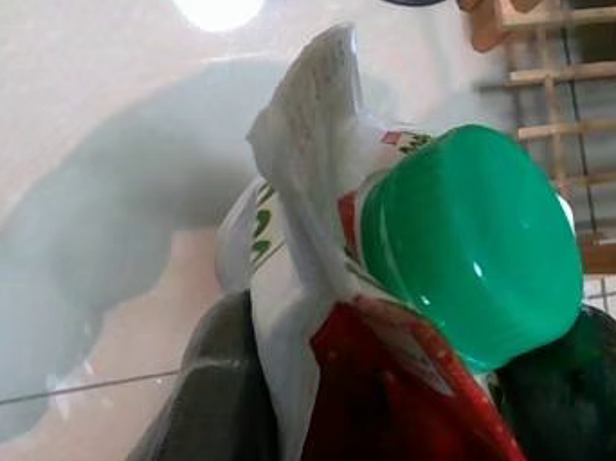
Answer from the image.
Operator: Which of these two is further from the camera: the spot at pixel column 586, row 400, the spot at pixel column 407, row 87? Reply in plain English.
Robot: It would be the spot at pixel column 407, row 87.
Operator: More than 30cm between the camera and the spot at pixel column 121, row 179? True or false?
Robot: true
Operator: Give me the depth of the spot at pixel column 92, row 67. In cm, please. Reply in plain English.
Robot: It's roughly 64.6cm from the lens.
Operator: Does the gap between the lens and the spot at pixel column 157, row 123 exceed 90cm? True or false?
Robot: false
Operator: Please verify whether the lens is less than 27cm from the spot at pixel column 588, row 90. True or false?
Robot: false
